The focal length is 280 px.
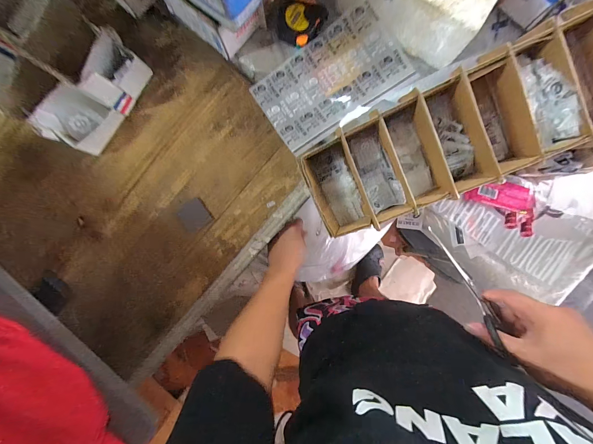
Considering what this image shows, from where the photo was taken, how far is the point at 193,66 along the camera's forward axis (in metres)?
0.542

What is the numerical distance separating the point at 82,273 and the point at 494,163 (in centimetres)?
76.6

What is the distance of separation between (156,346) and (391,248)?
105.0cm

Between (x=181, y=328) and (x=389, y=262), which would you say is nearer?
(x=181, y=328)

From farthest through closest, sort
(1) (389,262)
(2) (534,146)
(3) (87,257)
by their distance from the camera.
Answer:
(1) (389,262)
(3) (87,257)
(2) (534,146)

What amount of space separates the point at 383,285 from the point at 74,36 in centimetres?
124.1

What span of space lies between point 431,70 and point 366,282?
867 mm

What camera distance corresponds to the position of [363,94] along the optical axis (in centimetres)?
49.7

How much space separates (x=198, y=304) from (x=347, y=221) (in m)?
0.337

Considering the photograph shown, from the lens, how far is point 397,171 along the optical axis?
17.65 inches

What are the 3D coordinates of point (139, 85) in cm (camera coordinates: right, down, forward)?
(-30.0, -26.1, 52.6)

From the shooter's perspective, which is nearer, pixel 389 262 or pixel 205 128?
pixel 205 128

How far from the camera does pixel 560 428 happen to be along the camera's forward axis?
202 mm

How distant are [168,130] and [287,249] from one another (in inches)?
13.23

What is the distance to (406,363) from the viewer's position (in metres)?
0.333

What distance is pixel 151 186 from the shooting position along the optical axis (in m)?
0.554

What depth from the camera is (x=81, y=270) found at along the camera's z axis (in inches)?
22.03

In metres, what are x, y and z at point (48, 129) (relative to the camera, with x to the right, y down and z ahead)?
(-0.437, -0.162, 0.486)

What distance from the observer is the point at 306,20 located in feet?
1.559

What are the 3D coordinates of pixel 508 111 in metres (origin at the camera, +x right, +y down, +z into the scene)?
(0.323, -0.169, 0.420)

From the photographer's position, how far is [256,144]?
1.771ft

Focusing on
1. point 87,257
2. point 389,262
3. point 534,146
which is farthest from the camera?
point 389,262
